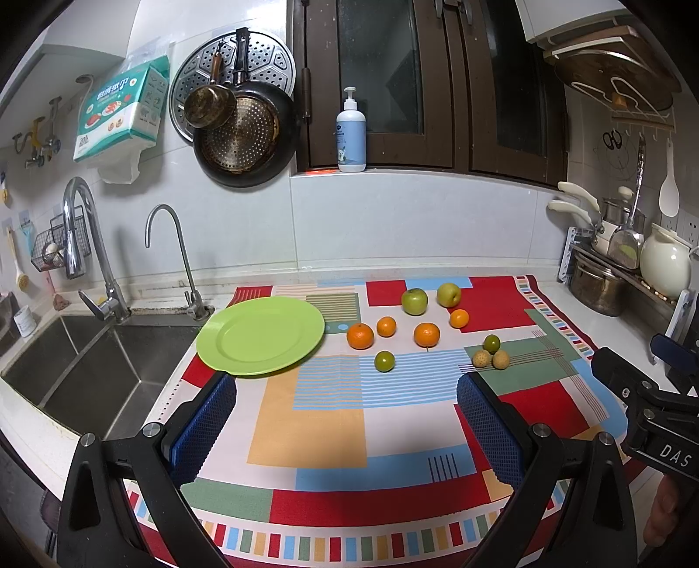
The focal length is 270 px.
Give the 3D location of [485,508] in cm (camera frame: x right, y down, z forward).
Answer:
(13.3, 20.2, 17.1)

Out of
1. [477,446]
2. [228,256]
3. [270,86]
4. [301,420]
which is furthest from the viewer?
[228,256]

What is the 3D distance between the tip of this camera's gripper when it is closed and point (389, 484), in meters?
0.17

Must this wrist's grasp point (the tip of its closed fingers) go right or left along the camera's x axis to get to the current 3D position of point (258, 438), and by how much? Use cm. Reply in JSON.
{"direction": "left", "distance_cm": 9.9}

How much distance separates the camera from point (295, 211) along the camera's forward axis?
533 mm

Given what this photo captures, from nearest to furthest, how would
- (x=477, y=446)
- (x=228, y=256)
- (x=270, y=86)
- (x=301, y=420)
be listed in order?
(x=477, y=446) < (x=301, y=420) < (x=270, y=86) < (x=228, y=256)

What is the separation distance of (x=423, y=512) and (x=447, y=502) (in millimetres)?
26

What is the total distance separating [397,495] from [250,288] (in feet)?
1.67

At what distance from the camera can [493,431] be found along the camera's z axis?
0.239 feet

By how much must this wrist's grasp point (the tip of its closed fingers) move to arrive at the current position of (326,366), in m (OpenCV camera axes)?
(-0.029, 0.065, 0.243)

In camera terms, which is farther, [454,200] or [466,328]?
[454,200]

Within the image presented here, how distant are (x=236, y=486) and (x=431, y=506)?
0.19 meters

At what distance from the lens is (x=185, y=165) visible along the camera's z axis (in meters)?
0.46

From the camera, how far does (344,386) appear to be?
0.34 meters

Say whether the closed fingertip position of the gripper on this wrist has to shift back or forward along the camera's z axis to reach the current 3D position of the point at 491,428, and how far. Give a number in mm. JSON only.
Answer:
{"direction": "back", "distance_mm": 55}

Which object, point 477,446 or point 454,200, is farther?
point 454,200

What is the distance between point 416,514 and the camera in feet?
0.59

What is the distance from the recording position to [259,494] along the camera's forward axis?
201 millimetres

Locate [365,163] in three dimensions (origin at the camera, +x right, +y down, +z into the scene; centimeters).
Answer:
(4.0, -28.0, 51.3)

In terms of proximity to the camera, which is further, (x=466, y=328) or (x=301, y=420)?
(x=466, y=328)

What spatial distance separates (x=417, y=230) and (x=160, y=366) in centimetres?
59.0

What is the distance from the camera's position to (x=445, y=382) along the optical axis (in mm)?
333

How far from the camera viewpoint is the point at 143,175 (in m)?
0.46

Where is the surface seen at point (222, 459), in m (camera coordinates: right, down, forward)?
(-0.137, 0.178, 0.233)

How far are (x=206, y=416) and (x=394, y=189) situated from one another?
1.743ft

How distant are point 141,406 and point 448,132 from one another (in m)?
0.81

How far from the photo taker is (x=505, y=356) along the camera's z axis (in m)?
0.34
